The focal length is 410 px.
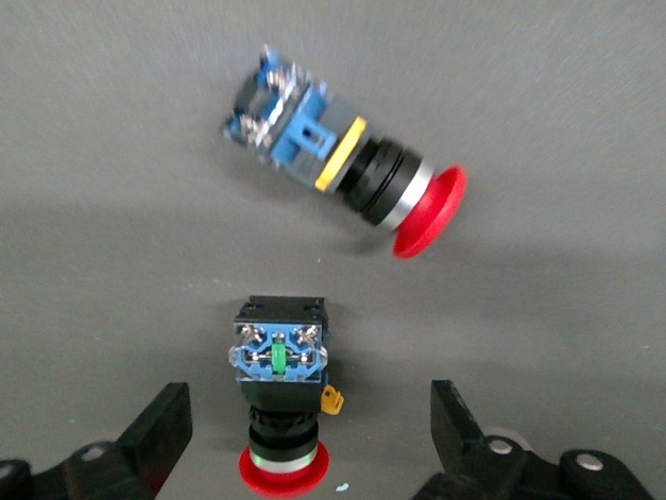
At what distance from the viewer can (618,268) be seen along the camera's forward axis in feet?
0.556

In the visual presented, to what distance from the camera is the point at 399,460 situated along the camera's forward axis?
19.6cm

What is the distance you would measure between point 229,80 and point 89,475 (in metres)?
0.132

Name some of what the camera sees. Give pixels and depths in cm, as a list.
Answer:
- red button (279,409): 15.2 cm

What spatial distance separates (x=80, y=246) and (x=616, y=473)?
0.196 m

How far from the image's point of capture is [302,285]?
0.175 meters

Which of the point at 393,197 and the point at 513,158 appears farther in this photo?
the point at 513,158

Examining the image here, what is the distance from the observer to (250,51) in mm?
152

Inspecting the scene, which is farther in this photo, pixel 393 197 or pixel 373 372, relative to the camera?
pixel 373 372

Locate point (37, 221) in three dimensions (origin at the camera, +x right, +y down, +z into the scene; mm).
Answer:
(-122, -12, 171)

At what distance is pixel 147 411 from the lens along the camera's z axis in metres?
0.129

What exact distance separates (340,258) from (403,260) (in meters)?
0.026

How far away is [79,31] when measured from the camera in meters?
0.152

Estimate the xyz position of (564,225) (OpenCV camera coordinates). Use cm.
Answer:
(9.4, -1.0, 16.6)

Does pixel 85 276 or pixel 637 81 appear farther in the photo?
pixel 85 276

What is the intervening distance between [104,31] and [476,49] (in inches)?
5.39

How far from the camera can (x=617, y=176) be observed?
0.160 m

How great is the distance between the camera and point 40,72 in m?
0.156
